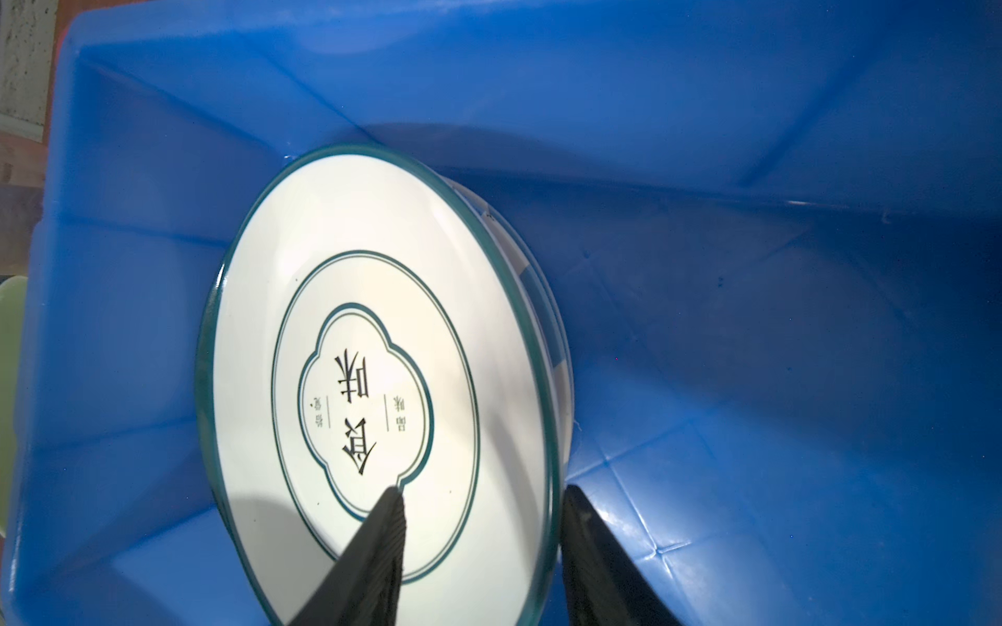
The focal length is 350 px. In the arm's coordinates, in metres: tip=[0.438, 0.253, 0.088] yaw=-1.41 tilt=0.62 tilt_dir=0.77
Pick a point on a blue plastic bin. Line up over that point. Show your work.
Blue plastic bin: pixel (739, 166)
Where the gripper would land: (496, 480)
Offset right in the picture ≈ 0.074 m
Offset up in the picture ≈ 0.092 m
Picture right, in the arm's axes = (cos(yaw), sin(yaw)) = (cos(-1.41), sin(-1.41)) = (0.160, -0.987)
Picture up, in the arm's axes = (-sin(yaw), cos(yaw)) = (0.987, 0.160)
Move = offset right × picture right + offset up × picture up = 0.074 × (0.160, -0.987) + 0.092 × (0.987, 0.160) = (0.103, -0.058) m
Target = tip + move = (0.438, 0.253) + (0.103, -0.058) = (0.541, 0.195) m
Distance to move = √(0.103² + (-0.058)²) = 0.118 m
Lined up already (within 0.02 m)? 0.118 ≥ 0.02, so no
